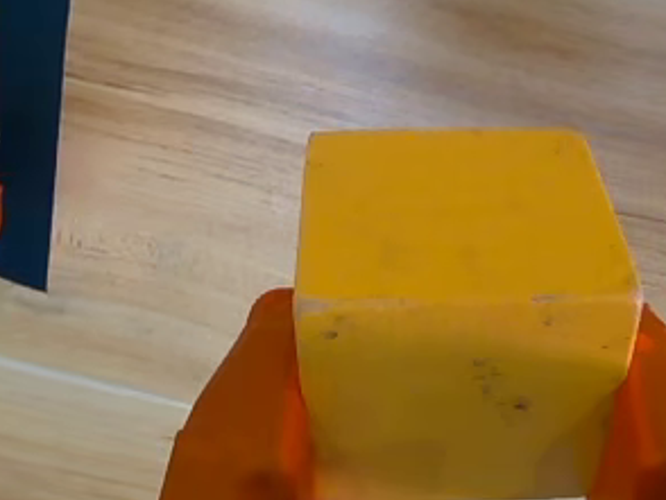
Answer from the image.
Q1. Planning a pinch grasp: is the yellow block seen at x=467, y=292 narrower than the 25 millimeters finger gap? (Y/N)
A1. N

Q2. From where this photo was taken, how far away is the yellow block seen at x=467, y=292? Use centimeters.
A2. That's 10.8 centimeters.

